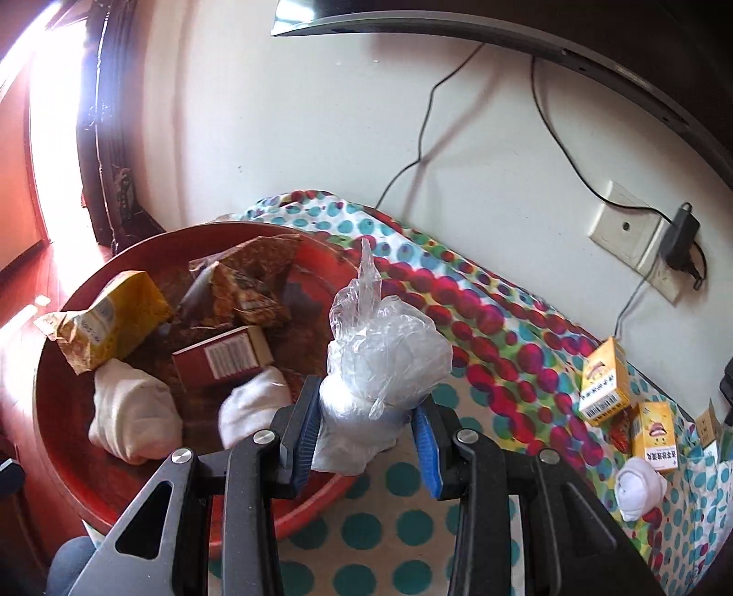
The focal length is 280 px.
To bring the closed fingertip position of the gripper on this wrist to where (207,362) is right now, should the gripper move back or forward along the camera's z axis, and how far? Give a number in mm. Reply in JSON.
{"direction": "forward", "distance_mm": 27}

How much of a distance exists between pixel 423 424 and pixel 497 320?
21.9cm

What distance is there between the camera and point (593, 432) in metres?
0.19

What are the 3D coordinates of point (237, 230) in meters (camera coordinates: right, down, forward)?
(-0.149, -0.094, 0.296)

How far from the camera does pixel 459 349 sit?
255mm

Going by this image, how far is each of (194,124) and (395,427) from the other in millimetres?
1032

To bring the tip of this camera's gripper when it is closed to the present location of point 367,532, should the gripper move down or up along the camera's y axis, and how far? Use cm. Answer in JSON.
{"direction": "down", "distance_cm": 9.5}

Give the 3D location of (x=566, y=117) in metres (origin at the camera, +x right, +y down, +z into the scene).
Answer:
(0.241, -0.233, 0.212)

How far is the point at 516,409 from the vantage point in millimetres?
211

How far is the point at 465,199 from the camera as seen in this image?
1.160 ft

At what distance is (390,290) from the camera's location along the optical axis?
30.0 centimetres

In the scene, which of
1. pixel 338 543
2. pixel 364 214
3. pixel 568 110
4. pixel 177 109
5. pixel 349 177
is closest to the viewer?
pixel 338 543

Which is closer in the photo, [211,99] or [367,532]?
[367,532]

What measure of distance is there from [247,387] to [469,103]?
39.7 cm

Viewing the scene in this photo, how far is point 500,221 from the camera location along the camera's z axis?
339mm

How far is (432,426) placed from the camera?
8.5 cm

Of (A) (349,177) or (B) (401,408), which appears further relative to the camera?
(A) (349,177)

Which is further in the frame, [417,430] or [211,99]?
[211,99]

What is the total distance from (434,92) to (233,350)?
0.39 m

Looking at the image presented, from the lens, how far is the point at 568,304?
0.33m

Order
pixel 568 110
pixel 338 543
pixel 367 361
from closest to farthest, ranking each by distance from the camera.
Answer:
pixel 367 361
pixel 338 543
pixel 568 110

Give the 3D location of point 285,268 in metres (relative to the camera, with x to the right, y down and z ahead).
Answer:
(-0.072, -0.038, 0.245)

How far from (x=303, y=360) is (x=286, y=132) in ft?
1.59

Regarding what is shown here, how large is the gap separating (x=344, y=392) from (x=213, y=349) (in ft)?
0.36

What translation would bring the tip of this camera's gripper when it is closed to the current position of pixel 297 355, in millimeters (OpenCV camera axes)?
(-56, -1, 91)

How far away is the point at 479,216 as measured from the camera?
0.35m

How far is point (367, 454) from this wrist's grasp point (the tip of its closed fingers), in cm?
3.3
